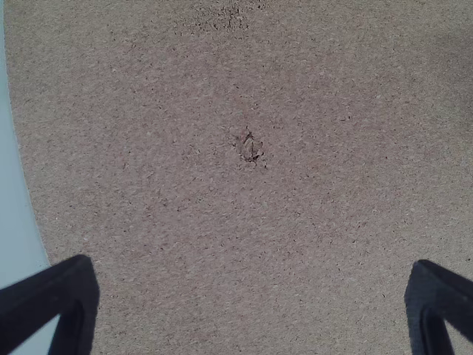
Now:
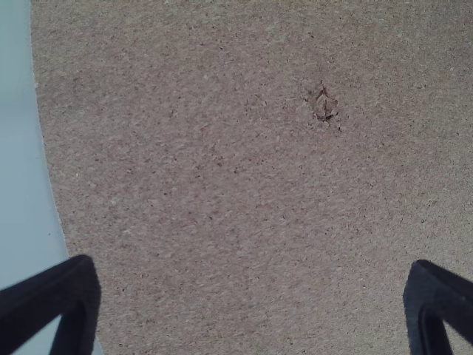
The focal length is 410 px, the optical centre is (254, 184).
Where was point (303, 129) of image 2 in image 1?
[232, 170]
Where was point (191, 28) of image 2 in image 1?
[134, 92]
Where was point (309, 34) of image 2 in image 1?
[234, 85]
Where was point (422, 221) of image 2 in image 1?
[353, 241]
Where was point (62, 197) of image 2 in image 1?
[47, 237]
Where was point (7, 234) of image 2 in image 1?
[7, 267]
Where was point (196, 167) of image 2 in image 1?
[147, 208]
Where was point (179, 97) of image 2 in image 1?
[129, 152]
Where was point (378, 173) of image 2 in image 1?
[305, 202]
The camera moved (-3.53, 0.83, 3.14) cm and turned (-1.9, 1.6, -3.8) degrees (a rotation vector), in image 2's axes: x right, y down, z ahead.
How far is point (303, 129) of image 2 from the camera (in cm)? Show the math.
In image 1: (232, 170)
Lens distortion: small
With the camera's turn undone = (232, 170) rotated by (1.9, -1.6, 3.8) degrees = (222, 155)
Disparity in x = 222 − 303 = -81 px
Pixels from centre = 222 − 254 = -32 px
Depth = (focal length × move right − pixels from centre × move ahead) / disparity = (410 × (-3.53) − (-32) × 3.14) / (-81) = (-1447.3 − (-100.48)) / (-81) = -1346.82 / (-81) = 16.6 cm
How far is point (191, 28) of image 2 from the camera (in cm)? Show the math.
In image 1: (134, 92)
Lens distortion: too large to triangulate
Depth ≈ 15.8 cm
